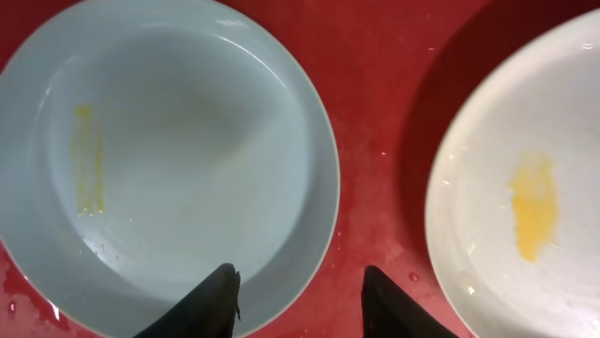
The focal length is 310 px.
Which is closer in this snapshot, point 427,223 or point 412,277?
point 427,223

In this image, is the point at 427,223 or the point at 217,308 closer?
the point at 217,308

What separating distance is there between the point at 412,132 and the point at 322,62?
6.1 centimetres

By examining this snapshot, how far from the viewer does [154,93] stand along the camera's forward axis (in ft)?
0.55

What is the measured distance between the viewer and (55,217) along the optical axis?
0.583 ft

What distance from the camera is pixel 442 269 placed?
0.16 meters

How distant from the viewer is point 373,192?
0.17m

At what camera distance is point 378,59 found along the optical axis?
161 mm

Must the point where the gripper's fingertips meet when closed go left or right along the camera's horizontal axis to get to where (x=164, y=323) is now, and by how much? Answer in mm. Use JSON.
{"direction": "left", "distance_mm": 26}

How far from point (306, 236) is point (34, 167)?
16.1 cm

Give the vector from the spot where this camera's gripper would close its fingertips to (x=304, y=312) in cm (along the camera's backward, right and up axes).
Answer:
(-8.6, 0.4, -5.1)

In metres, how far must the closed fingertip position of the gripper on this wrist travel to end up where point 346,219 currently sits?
0.08

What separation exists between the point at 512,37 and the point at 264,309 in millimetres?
196

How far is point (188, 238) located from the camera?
6.98 inches

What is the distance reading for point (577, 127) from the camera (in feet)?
0.50

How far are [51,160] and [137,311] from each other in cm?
10.1

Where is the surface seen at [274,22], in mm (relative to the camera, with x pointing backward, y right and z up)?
(-161, -12, 77)

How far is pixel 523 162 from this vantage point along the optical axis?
15.8 centimetres

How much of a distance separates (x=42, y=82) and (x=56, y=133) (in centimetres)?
2.8

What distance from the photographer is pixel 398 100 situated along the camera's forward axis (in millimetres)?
163

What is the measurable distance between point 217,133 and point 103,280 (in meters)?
0.11

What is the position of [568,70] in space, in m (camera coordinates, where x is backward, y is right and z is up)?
(-0.145, 0.131, 0.047)

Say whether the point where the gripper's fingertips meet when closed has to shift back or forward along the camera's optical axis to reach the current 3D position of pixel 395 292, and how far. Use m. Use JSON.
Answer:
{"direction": "back", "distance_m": 0.021}

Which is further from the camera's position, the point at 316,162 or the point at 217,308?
the point at 316,162

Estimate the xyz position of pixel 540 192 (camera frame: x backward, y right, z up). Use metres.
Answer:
(-0.159, 0.128, -0.013)
